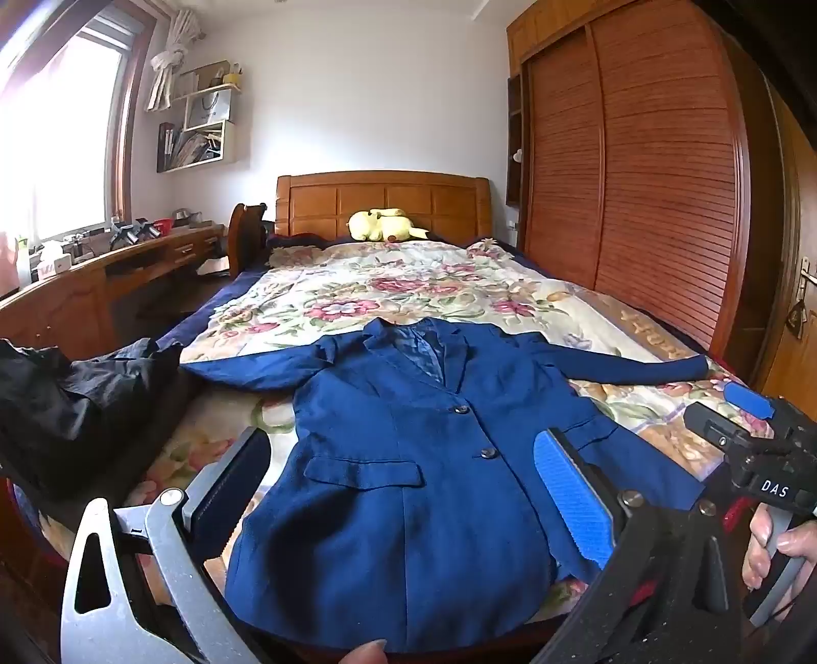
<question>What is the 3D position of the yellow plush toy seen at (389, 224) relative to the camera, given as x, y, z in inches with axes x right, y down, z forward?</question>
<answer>(-2.3, -25.9, 66.0)</answer>
